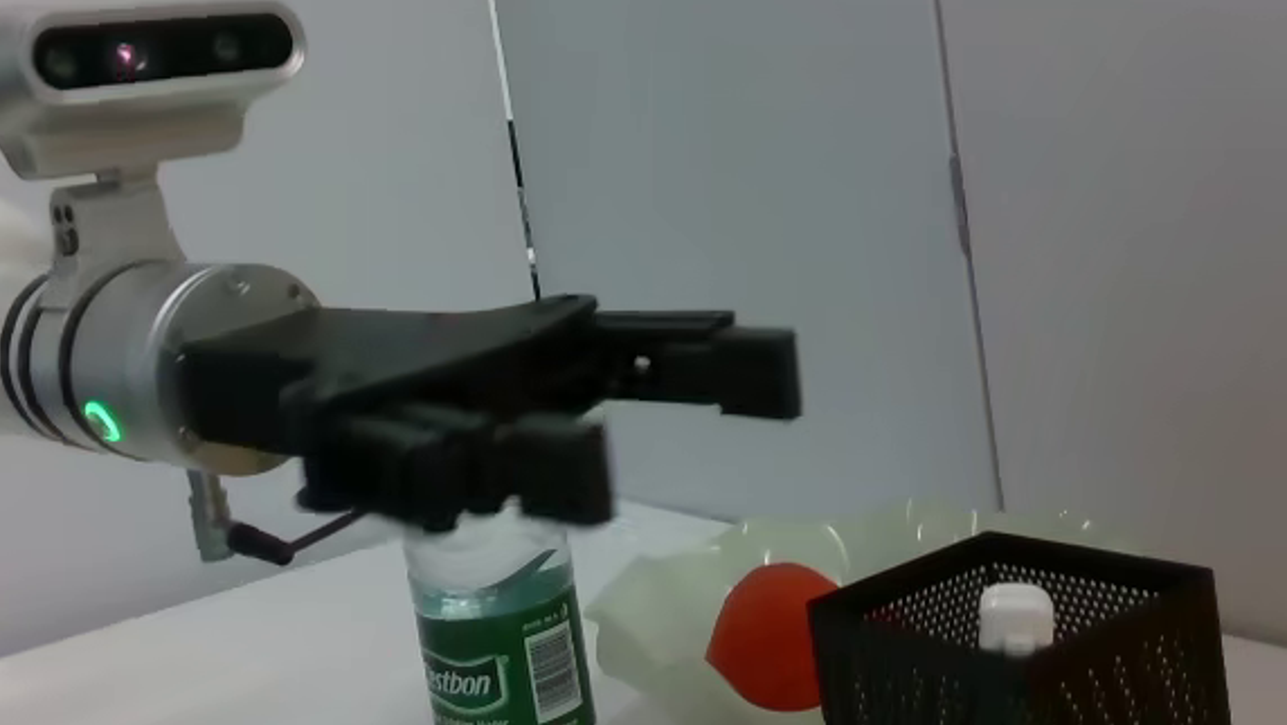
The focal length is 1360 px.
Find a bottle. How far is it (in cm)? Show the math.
Position in the image: (493, 595)
Edges: (427, 687), (585, 661)
Size in the image = sqrt((585 - 427)^2 + (687 - 661)^2) = 160 px
Actual size ≈ 5.7 cm
Distance from the camera = focal length * actual size / size in the image = 1360 * 5.7 / 160 = 48.5 cm
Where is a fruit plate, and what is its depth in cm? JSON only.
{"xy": [653, 613], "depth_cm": 57.5}
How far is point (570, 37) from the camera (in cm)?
92.0
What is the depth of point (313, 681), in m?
0.694
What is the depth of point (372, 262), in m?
0.959
